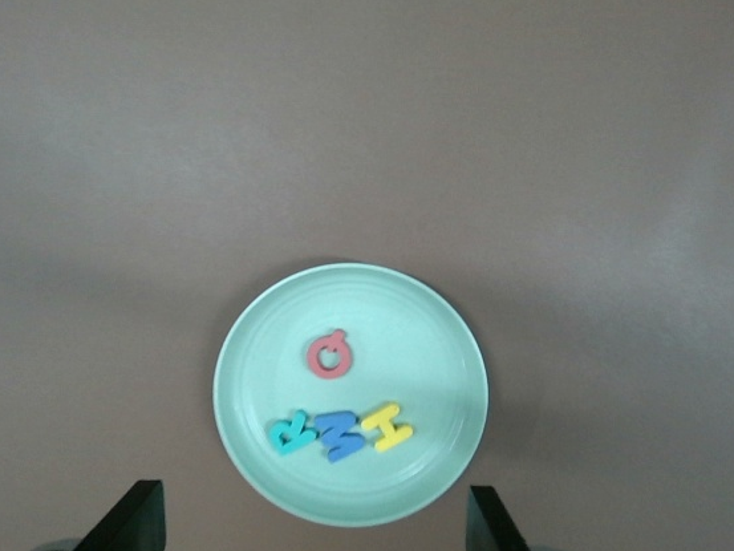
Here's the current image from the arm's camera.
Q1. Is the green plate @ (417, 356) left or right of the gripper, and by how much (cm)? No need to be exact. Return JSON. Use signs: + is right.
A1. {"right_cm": 6}

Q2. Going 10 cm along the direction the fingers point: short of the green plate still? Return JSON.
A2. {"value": true}

